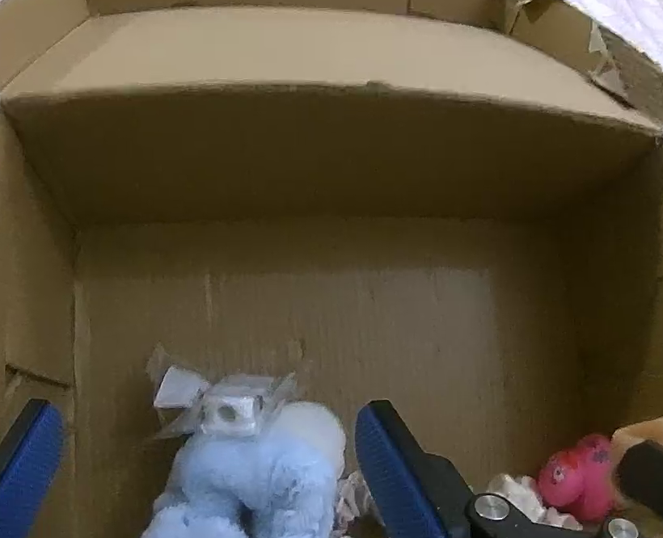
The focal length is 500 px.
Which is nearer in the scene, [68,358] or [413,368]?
[68,358]

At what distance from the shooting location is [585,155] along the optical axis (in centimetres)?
20.5

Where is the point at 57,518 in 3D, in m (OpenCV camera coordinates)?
(-0.102, 0.100, 0.156)

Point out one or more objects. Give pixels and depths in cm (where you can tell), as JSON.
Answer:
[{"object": "pink rubber duck", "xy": [579, 475], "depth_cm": 21.0}, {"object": "light blue plush toy", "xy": [255, 523], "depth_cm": 15.3}, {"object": "open cardboard box", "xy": [21, 305], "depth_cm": 14.2}, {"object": "clear plastic wrapper", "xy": [215, 402]}]

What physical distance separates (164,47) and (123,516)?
199 mm

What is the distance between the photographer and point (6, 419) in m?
0.120

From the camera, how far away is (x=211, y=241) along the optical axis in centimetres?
23.2

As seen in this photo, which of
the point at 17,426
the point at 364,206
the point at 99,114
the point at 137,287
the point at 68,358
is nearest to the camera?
the point at 17,426

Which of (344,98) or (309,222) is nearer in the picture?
(344,98)

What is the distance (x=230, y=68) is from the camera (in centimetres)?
15.4

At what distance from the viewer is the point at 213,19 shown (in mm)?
227

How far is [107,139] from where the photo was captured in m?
0.153

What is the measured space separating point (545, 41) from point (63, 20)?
0.924 feet

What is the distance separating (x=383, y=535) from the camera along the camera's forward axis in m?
0.199

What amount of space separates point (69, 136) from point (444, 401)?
200 millimetres

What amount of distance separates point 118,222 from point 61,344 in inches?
2.57

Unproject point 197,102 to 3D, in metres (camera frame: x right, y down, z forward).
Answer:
(-0.040, -0.052, 0.144)

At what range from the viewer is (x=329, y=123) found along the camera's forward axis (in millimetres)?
167
